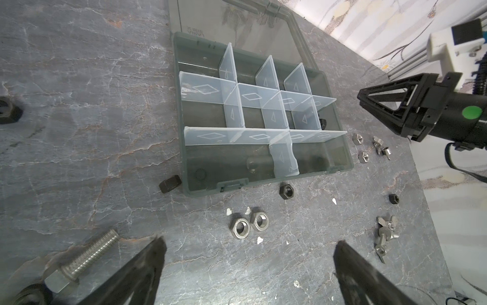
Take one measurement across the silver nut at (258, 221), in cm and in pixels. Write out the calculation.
Actual span ≈ 2.8 cm
Edges: (250, 221), (269, 221)
Span in pixels = 269 − 250 = 19 px
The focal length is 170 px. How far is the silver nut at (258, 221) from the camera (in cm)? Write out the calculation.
Depth = focal length × actual span ÷ span in pixels = 170 × 2.8 ÷ 19 = 25.1 cm
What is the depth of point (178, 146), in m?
0.227
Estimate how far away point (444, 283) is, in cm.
43.4
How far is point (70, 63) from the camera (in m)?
0.198
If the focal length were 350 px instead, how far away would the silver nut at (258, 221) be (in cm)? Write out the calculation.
Depth = focal length × actual span ÷ span in pixels = 350 × 2.8 ÷ 19 = 51.6 cm
